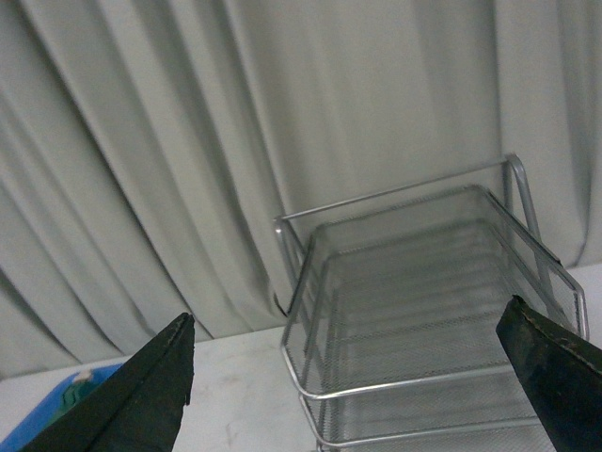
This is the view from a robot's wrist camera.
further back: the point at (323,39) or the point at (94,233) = point at (94,233)
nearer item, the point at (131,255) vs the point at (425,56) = point at (425,56)
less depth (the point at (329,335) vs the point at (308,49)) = point at (308,49)
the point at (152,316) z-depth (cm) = 76.5
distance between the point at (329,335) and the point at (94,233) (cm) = 45.6
